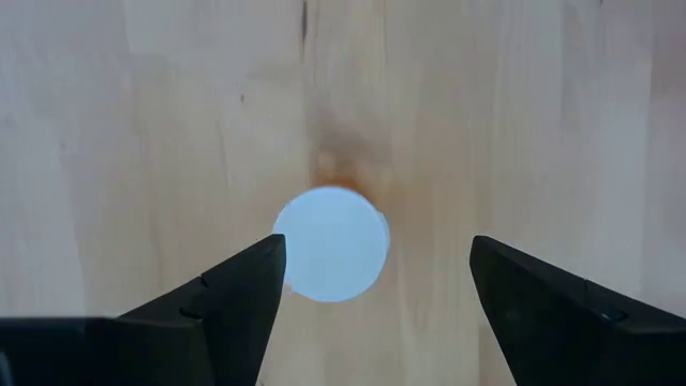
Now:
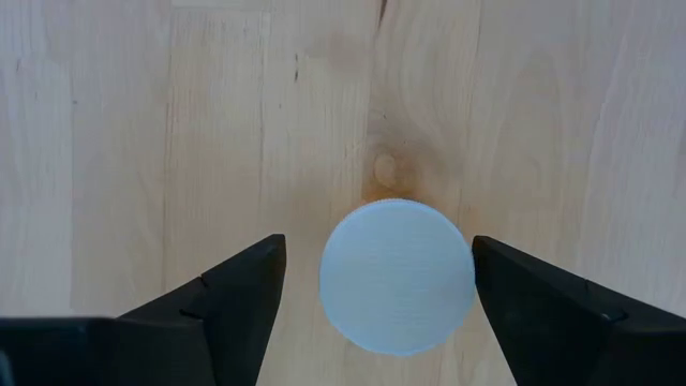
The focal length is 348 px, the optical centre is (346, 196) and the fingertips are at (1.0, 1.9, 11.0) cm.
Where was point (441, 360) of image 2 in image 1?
[396, 310]
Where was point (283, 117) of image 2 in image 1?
[237, 132]
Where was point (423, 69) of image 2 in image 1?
[344, 78]
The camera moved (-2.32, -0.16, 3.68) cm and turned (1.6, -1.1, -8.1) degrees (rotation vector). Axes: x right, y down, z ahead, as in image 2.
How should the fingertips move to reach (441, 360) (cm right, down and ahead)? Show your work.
Match in image 1: (396, 310)
Lens distortion: small
Without the rotation = (396, 310) rotated by (-1.6, 1.1, 8.1) degrees = (386, 328)
Parallax in x = 386 − 441 = -55 px
Pixels from centre = 386 − 346 = 40 px
Depth = (focal length × move right − pixels from centre × move ahead) / parallax = (348 × (-2.32) − 40 × 3.68) / (-55) = (-807.36 − 147.2) / (-55) = -954.56 / (-55) = 17.4 cm
Right of the camera = (x − centre x) × depth / focal length = (441 − 346) × 17.4 / 348 = 4.7 cm
Down from the camera = (y − centre y) × depth / focal length = (360 − 196) × 17.4 / 348 = 8.2 cm
From the fingertips = (right, down, depth) − fingertips = (4.7, 8.2, 17.4) − (1.0, 1.9, 11.0) = (3.7, 6.3, 6.4) cm
Between the fingers? no
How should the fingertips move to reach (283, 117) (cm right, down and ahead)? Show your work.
Match in image 1: (237, 132)
Lens distortion: small
Without the rotation = (237, 132) rotated by (-1.6, 1.1, 8.1) degrees = (254, 128)
Parallax in x = 254 − 283 = -29 px
Pixels from centre = 254 − 346 = -92 px
Depth = (focal length × move right − pixels from centre × move ahead) / parallax = (348 × (-2.32) − (-92) × 3.68) / (-29) = (-807.36 − (-338.56)) / (-29) = -468.8 / (-29) = 16.2 cm
Right of the camera = (x − centre x) × depth / focal length = (283 − 346) × 16.2 / 348 = -2.9 cm
Down from the camera = (y − centre y) × depth / focal length = (117 − 196) × 16.2 / 348 = -3.7 cm
From the fingertips = (right, down, depth) − fingertips = (-2.9, -3.7, 16.2) − (1.0, 1.9, 11.0) = (-3.9, -5.6, 5.2) cm
Between the fingers? no
